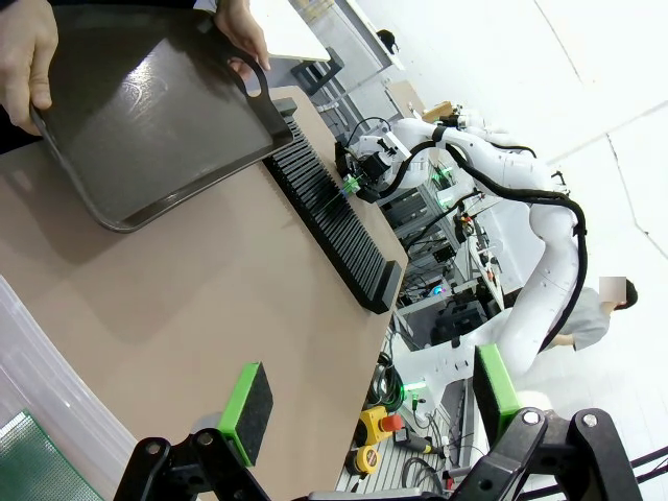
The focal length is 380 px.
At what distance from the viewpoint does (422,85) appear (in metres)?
3.640

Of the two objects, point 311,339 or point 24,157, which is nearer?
point 24,157

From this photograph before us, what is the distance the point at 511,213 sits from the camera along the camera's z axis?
8.164ft

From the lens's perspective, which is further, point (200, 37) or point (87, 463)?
point (200, 37)

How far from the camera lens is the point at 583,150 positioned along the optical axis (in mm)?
3387

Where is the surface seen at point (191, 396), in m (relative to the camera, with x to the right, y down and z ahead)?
(-0.157, 0.154, 0.378)

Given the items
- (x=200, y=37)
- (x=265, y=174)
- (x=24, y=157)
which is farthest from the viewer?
(x=265, y=174)

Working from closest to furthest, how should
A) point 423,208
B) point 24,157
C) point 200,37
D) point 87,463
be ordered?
point 87,463 < point 24,157 < point 200,37 < point 423,208

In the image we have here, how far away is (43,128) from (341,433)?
0.567m

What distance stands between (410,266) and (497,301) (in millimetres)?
704

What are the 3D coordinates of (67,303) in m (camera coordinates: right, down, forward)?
(-0.258, 0.046, 0.301)

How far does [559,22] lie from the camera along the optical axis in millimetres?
2842

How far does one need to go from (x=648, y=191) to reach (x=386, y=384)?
4.303 meters

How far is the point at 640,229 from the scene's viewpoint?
3.309 meters

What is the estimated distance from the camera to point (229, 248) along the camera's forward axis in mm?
528

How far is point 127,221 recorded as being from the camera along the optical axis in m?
0.335

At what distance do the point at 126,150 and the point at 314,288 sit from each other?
0.394 metres

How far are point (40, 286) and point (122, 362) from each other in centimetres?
11.3

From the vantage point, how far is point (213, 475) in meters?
0.084

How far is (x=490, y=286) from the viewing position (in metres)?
2.506

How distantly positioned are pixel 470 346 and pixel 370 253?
1.194 feet

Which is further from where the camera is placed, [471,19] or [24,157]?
[471,19]

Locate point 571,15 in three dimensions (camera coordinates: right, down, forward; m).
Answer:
(2.427, -2.463, 2.752)
